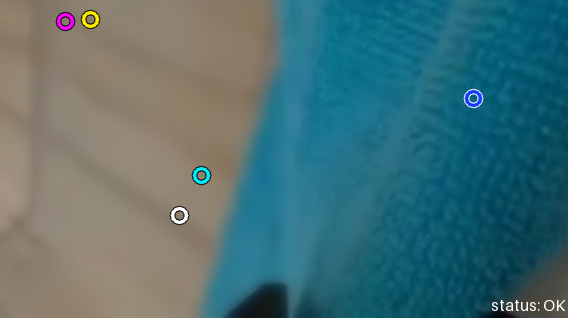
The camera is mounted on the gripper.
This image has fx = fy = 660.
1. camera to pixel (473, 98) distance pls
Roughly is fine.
8 cm
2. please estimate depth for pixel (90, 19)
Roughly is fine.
24 cm
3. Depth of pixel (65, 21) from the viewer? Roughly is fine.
24 cm
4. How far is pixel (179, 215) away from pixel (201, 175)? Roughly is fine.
2 cm
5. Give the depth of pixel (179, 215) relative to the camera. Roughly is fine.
22 cm
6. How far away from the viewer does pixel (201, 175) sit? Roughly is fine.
21 cm
